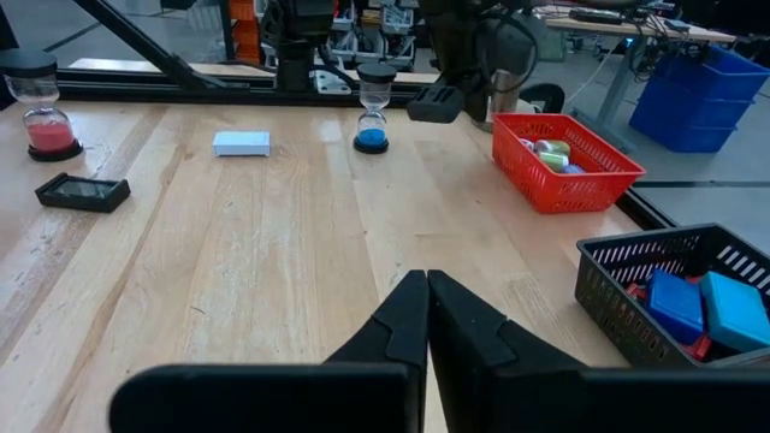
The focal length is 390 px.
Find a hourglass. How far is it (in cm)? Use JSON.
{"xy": [375, 72], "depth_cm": 44.3}
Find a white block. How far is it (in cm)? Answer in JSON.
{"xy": [236, 143], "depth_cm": 44.4}
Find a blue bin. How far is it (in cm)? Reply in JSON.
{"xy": [728, 77], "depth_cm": 239.1}
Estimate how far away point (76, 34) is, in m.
3.047
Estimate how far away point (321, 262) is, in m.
0.329
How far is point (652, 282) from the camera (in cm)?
30.7
